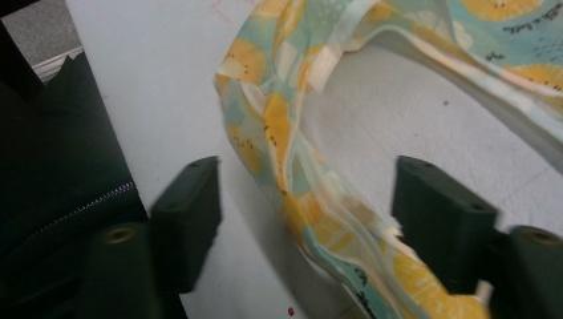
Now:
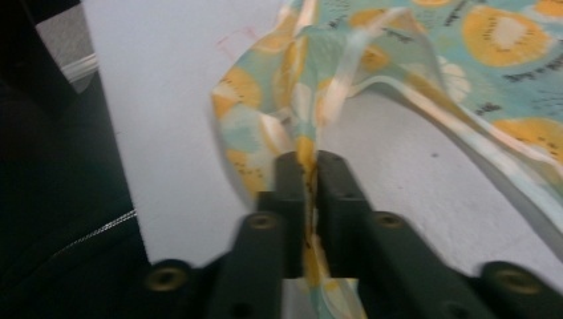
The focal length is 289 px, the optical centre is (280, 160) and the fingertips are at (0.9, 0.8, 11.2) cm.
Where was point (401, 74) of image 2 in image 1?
[408, 24]
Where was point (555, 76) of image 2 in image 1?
[553, 25]
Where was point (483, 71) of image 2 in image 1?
[483, 25]
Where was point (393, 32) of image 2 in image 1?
out of view
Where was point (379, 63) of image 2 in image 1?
[383, 15]
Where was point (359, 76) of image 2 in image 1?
[363, 30]
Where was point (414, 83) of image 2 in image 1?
[421, 33]
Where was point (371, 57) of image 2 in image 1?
[374, 12]
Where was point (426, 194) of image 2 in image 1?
[443, 139]
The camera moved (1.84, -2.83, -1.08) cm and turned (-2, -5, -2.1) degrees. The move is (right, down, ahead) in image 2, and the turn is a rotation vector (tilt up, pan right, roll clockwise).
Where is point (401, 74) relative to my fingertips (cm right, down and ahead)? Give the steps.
Same point in image 1: (408, 24)
Lens distortion: small
Without the rotation = (408, 24) rotated by (2, 5, 2.1) degrees = (448, 10)
Shift in y = 10 - 74 = -64 px
Pixels from centre = 10 - 160 = -150 px
Depth = (focal length * move down - pixels from centre * move ahead) / shift = (289 * (-2.83) - (-150) * (-1.08)) / (-64) = (-817.87 - 162) / (-64) = -979.87 / (-64) = 15.3 cm
Right of the camera = (x - centre x) * depth / focal length = (401 - 280) * 15.3 / 289 = 6.4 cm
Down from the camera = (y - centre y) * depth / focal length = (74 - 160) * 15.3 / 289 = -4.6 cm
Offset = (right, down, depth) - fingertips = (6.4, -4.6, 15.3) - (0.9, 0.8, 11.2) = (5.5, -5.4, 4.1) cm
Between the fingers? no
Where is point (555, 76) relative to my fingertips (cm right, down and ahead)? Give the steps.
Same point in image 1: (553, 25)
Lens distortion: small
Without the rotation = (553, 25) rotated by (2, 5, 2.1) degrees = (617, 11)
Shift in y = 11 - 76 = -65 px
Pixels from centre = 11 - 160 = -149 px
Depth = (focal length * move down - pixels from centre * move ahead) / shift = (289 * (-2.83) - (-149) * (-1.08)) / (-65) = (-817.87 - 160.92) / (-65) = -978.79 / (-65) = 15.1 cm
Right of the camera = (x - centre x) * depth / focal length = (555 - 280) * 15.1 / 289 = 14.4 cm
Down from the camera = (y - centre y) * depth / focal length = (76 - 160) * 15.1 / 289 = -4.4 cm
Offset = (right, down, depth) - fingertips = (14.4, -4.4, 15.1) - (0.9, 0.8, 11.2) = (13.5, -5.2, 3.9) cm
Between the fingers? no
